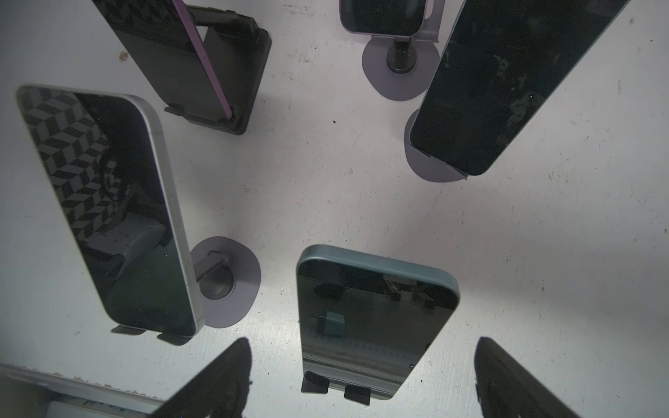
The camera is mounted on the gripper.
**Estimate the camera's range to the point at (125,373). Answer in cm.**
~24.0 centimetres

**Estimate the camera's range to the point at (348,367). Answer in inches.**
~6.0 inches

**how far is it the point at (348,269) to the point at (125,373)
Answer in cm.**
~30.3 centimetres

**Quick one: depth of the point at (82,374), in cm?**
~24.2 centimetres

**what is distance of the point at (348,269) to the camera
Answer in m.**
~0.097 metres

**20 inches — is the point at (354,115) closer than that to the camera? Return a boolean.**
True

